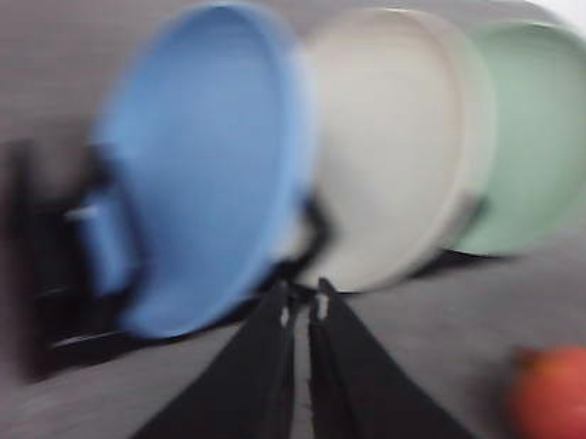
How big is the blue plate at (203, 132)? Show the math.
Actual span ≈ 20.0 cm
Edge pixels: (176, 333), (222, 3)
Span in the image = √((222 - 176)² + (333 - 3)²) = 333 px
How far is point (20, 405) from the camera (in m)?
0.358
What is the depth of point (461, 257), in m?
0.550
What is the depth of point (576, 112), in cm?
52.3
